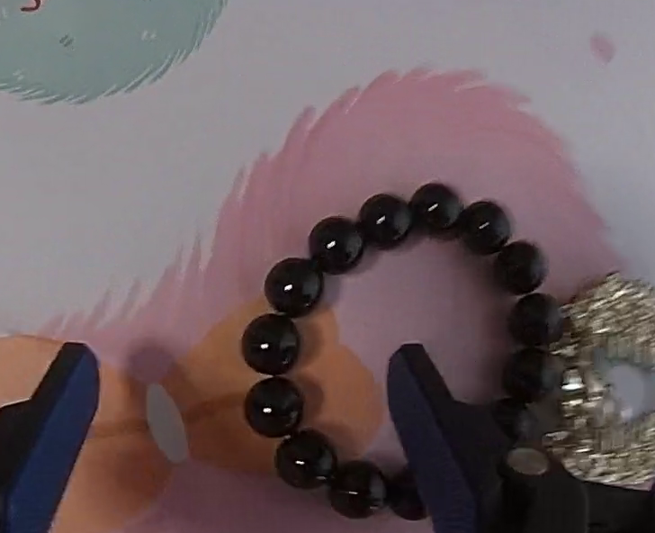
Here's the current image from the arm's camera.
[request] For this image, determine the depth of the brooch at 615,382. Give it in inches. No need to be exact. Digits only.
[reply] 6
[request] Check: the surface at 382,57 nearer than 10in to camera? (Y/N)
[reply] Y
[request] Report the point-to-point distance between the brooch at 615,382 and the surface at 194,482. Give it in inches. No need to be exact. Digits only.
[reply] 5
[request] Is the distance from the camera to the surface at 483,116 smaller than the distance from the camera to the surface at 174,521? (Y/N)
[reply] N
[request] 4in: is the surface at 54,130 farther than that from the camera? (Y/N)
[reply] Y
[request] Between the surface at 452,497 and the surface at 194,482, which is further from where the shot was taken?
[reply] surface at 194,482
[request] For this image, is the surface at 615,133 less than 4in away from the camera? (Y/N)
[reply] N
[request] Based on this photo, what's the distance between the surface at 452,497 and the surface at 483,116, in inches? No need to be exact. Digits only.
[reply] 5
